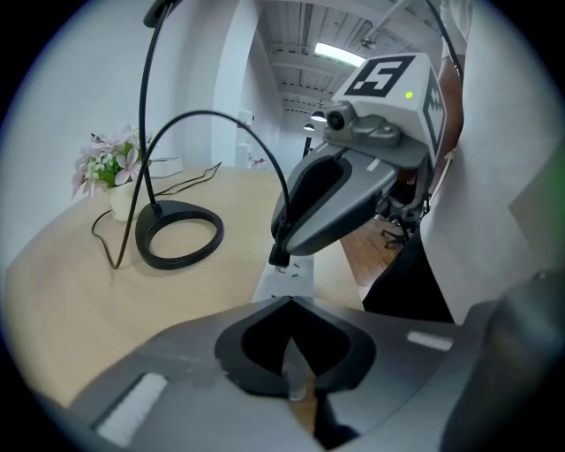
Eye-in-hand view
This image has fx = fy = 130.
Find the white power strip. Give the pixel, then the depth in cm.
(290, 279), 13.1 centimeters

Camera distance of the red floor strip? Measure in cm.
can't see any red floor strip

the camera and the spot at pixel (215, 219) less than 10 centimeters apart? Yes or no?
no

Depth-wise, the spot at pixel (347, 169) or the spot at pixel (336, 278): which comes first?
the spot at pixel (347, 169)

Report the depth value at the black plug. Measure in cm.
11.5 centimeters

